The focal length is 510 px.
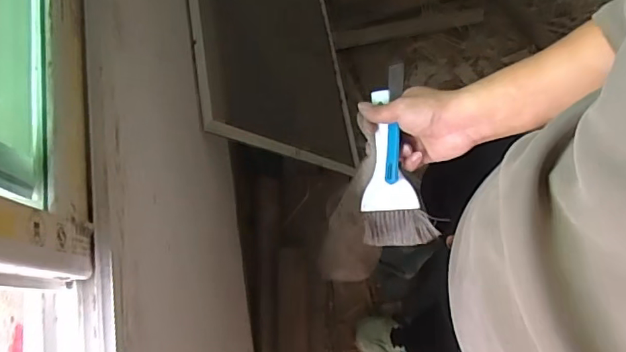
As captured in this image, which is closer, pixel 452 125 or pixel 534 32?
pixel 452 125

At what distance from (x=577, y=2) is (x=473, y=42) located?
36.9 cm

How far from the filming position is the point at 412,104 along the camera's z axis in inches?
21.79

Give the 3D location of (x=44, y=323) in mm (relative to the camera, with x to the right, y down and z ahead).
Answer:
(-218, 120, 417)

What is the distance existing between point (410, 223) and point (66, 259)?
1.187 feet

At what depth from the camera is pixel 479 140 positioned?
55.1cm

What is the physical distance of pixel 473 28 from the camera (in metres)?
1.575

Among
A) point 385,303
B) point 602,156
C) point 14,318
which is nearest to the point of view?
point 602,156

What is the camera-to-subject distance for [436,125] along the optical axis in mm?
542

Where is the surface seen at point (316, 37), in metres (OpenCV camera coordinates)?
(0.011, -0.399, 1.484)

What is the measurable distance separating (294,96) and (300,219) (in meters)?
0.345

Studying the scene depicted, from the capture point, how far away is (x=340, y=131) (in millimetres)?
1429

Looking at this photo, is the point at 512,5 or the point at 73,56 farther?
the point at 512,5

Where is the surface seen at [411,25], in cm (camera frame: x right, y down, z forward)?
(29.4, -44.9, 153.7)

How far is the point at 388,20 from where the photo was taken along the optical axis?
1542 mm

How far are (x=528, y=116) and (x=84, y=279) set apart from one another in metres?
0.440

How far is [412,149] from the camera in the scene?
0.598 metres

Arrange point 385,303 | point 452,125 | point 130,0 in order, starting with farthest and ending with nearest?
point 385,303, point 130,0, point 452,125

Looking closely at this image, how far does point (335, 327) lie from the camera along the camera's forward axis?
1307mm

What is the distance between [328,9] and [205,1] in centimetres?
38.7

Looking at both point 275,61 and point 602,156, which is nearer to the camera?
point 602,156

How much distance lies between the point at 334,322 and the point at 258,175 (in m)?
0.423

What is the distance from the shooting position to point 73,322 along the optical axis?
414mm
